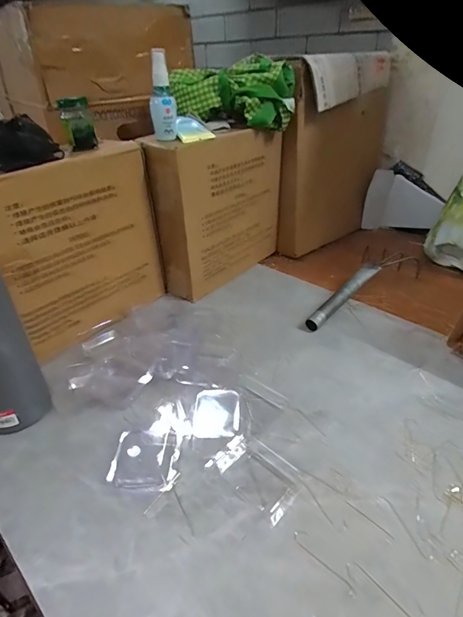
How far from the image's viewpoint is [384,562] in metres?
0.342

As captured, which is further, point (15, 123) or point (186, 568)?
point (15, 123)

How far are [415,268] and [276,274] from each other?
0.961 feet

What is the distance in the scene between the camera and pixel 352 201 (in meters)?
0.937

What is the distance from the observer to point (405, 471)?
0.414 meters

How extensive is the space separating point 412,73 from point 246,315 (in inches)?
26.81

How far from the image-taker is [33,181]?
0.493m

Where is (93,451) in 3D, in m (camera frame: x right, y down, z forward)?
(-0.164, 0.170, 0.452)

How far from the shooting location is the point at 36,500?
40.3cm

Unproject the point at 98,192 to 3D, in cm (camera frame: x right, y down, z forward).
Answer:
(-19.8, -17.2, 56.5)

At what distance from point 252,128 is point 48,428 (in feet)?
1.869

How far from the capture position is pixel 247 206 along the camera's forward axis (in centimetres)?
74.5

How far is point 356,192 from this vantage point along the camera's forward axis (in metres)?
0.929

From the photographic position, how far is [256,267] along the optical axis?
32.06 inches

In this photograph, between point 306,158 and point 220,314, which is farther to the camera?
point 306,158

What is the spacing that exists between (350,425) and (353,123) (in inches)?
26.56

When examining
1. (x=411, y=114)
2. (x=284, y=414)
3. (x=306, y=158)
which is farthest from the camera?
(x=411, y=114)

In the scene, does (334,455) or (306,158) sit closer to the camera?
(334,455)

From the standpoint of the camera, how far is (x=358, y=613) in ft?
1.023

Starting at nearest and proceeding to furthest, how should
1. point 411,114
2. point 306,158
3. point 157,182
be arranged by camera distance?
point 157,182 < point 306,158 < point 411,114

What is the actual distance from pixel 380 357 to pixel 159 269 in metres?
0.404

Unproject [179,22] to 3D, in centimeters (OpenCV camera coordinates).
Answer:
(-10.0, -55.2, 73.3)

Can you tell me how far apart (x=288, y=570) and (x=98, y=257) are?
48.9cm
